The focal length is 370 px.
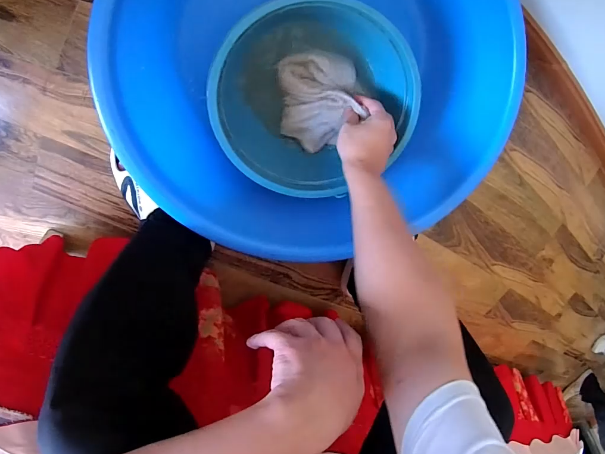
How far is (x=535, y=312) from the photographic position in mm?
1094

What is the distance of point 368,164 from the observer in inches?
17.27

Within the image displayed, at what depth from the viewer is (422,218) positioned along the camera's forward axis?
55.0cm

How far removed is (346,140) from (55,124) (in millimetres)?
495

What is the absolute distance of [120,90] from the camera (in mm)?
367

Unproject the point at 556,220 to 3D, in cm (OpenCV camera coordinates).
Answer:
(73.7, -2.8, 86.5)

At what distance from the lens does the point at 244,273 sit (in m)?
0.755

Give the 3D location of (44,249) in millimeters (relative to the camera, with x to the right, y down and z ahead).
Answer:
(-458, 35, 532)

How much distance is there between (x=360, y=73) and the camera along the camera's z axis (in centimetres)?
53.9

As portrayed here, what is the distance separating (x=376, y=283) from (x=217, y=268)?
0.469 m

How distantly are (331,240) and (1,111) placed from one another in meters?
0.632

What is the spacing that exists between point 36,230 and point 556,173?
1.235 m

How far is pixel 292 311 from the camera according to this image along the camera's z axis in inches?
29.59

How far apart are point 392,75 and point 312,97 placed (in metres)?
0.129

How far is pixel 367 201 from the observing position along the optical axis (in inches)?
16.64

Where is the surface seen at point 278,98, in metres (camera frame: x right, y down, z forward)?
(-0.034, -0.199, 0.542)

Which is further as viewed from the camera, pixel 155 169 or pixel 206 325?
pixel 206 325

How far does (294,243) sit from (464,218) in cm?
47.5

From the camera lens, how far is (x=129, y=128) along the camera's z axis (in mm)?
392
